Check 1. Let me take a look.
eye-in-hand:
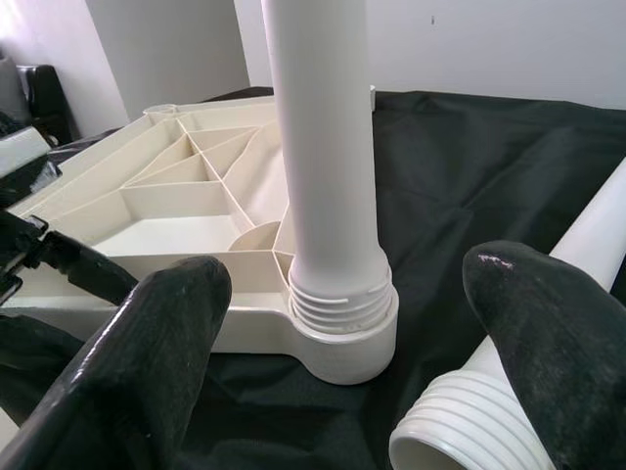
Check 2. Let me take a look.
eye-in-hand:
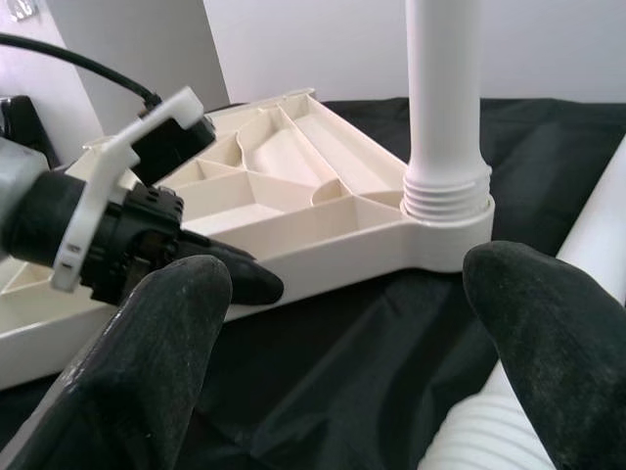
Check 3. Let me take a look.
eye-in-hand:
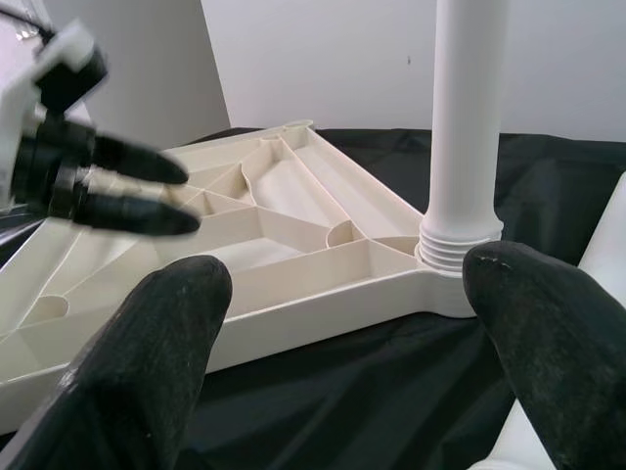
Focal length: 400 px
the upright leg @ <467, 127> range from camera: 20.3 centimeters.
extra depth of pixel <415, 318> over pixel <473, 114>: 4.7 centimeters.
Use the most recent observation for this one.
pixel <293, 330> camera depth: 23.1 centimeters.
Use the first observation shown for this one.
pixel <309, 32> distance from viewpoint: 13.6 centimeters.
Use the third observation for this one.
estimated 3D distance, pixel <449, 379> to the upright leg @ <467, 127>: 13.1 centimeters.
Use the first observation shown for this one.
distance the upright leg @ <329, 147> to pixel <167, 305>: 10.0 centimeters.
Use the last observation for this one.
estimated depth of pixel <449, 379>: 20.8 centimeters.
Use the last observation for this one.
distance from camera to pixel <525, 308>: 7.2 centimeters.
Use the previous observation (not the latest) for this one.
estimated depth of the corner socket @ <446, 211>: 22.9 centimeters.
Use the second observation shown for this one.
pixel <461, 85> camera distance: 20.5 centimeters.
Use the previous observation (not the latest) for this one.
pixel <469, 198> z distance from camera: 22.7 centimeters.
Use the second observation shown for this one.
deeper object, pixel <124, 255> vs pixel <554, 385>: Pixel <124, 255>.
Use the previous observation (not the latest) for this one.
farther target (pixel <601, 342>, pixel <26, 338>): Pixel <26, 338>.
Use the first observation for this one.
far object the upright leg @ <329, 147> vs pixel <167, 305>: The upright leg @ <329, 147>.
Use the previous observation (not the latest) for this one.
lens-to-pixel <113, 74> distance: 19.9 centimeters.
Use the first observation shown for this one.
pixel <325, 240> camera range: 17.4 centimeters.
